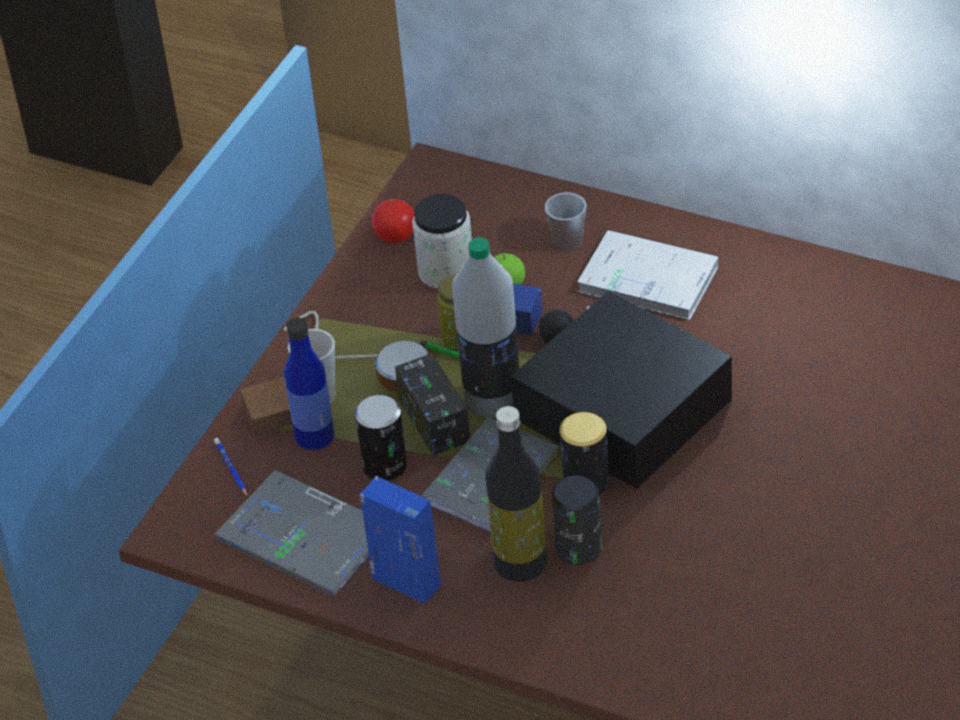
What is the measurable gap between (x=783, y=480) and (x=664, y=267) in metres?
0.468

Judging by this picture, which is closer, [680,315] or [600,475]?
[600,475]

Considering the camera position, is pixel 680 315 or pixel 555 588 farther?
pixel 680 315

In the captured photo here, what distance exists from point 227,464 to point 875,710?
3.396 feet

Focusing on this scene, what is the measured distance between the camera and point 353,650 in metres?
4.447

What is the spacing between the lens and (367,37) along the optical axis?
17.014 feet

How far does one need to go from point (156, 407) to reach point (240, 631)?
0.482m

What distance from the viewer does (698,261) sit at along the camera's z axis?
13.499 feet

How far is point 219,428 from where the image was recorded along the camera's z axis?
3.956m

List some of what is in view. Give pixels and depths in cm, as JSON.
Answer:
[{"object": "pencil", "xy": [440, 349], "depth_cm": 403.0}, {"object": "box", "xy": [267, 405], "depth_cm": 393.5}]

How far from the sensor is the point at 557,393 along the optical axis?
12.559ft

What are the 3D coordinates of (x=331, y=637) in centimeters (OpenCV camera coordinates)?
(-25.3, 47.4, 447.1)

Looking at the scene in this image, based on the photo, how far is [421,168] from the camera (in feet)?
14.287

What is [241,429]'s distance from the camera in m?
3.952

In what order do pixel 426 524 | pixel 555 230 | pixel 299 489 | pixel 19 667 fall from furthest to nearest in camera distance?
pixel 19 667 > pixel 555 230 > pixel 299 489 > pixel 426 524

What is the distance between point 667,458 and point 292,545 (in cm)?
56.3

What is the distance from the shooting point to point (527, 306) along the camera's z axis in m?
4.028

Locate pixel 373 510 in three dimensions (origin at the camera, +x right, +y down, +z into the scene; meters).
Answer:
(-0.146, 0.207, 3.603)
